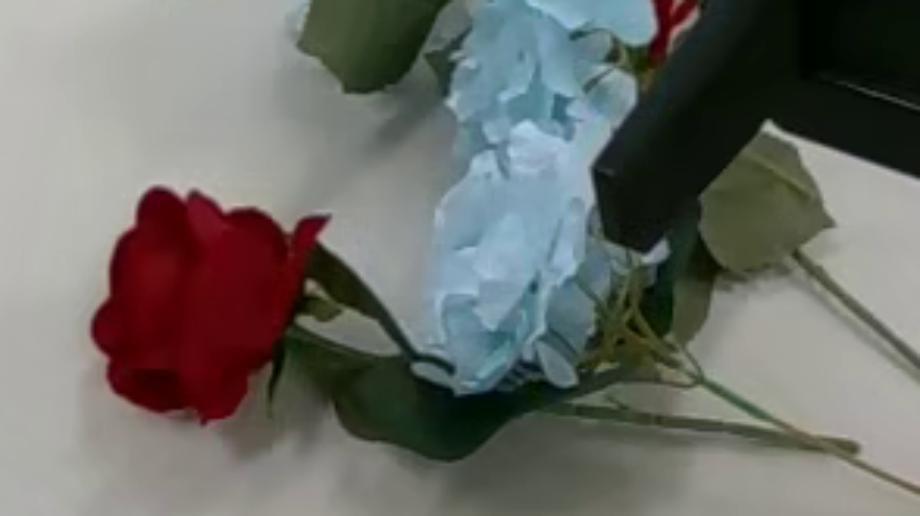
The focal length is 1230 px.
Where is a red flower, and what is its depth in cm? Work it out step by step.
Position in the image: (192, 301)
Endpoints: (168, 411), (227, 210)
Apparent span = sqrt((227 - 168)**2 + (411 - 210)**2) = 209 px
Physical span ~ 7.6 cm
Depth = focal length * physical span / apparent span = 1230 * 7.6 / 209 = 44.7 cm
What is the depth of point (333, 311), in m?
0.46
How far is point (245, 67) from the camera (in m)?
0.60
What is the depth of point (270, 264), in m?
0.44
